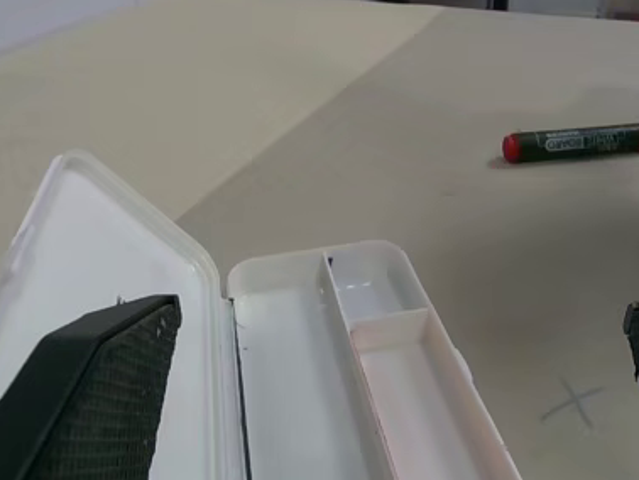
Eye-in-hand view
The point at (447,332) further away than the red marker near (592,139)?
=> no
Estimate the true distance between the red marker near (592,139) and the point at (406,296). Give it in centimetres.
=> 22.1 centimetres
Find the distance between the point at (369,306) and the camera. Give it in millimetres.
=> 320 millimetres
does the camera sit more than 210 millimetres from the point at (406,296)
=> yes
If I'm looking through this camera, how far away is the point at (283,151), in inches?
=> 20.1 inches
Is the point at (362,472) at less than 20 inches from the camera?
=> yes
